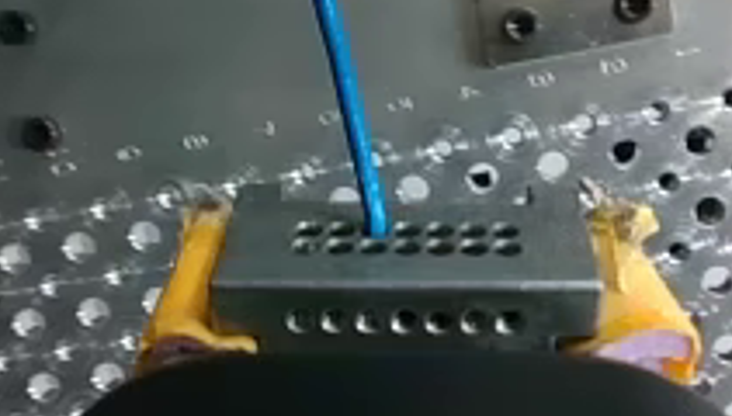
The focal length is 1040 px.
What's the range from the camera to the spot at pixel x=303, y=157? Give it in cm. About 29.8 cm.
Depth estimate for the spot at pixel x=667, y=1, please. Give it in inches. About 10.7 in.
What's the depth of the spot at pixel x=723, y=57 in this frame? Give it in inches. About 11.0 in.
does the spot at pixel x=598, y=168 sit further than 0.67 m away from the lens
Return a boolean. False
